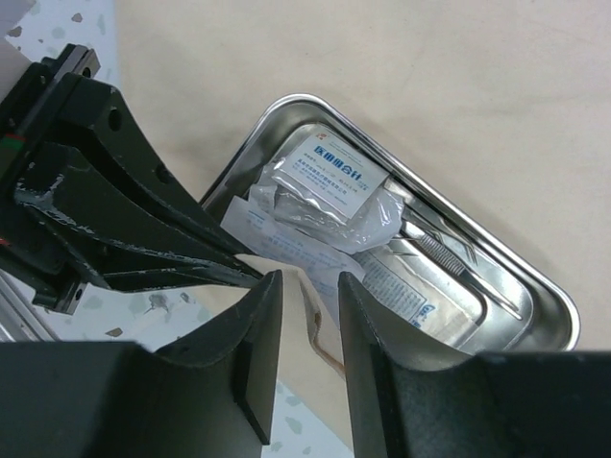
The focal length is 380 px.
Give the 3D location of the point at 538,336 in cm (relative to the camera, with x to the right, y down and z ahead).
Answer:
(15.7, 7.2, 24.8)

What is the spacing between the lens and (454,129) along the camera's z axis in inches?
10.44

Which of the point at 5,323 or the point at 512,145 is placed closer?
the point at 512,145

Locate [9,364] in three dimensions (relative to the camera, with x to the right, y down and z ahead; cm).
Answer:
(-2.6, 1.2, 3.3)

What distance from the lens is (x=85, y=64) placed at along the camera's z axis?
0.15 metres

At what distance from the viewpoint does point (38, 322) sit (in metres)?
0.36

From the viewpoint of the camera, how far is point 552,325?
23.4cm

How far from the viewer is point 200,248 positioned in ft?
0.58

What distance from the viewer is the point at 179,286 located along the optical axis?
0.21 metres

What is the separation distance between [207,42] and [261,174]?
120 millimetres

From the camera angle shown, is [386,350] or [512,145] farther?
[512,145]

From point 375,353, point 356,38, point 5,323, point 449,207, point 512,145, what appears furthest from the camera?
point 5,323

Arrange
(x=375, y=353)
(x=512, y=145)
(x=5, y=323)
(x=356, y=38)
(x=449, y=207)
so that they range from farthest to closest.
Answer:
(x=5, y=323) → (x=356, y=38) → (x=512, y=145) → (x=449, y=207) → (x=375, y=353)

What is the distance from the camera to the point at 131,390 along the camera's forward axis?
3.4 centimetres

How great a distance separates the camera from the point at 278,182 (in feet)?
0.92

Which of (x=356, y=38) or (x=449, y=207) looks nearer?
(x=449, y=207)

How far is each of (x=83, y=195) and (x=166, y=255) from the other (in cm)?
4.8

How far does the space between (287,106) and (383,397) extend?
228mm

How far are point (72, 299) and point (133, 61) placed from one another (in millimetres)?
232

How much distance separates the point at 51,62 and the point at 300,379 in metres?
0.26

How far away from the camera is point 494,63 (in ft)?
0.84

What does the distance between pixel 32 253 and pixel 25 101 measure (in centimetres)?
5.4

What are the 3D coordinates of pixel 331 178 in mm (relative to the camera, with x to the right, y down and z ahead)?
(19, -36, 271)
